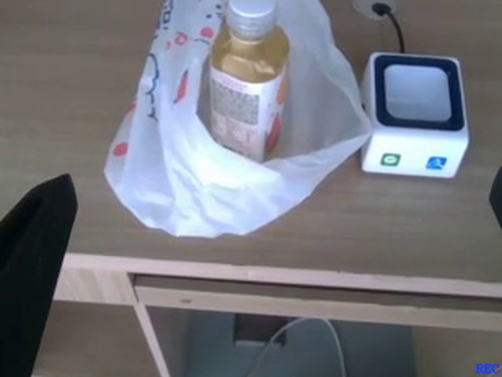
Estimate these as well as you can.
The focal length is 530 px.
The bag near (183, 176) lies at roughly 441 mm from the camera.
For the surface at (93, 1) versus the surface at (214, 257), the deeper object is the surface at (93, 1).
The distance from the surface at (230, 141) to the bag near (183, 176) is 89 mm.
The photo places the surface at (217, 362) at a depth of 1133 mm.
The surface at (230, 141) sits 515 mm from the camera.
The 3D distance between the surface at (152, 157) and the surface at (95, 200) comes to 82 mm.
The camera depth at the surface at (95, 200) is 520 mm.
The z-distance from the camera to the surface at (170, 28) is 508 mm.
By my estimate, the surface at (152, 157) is 484 mm from the camera.
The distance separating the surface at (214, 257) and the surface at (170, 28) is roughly 216 mm.
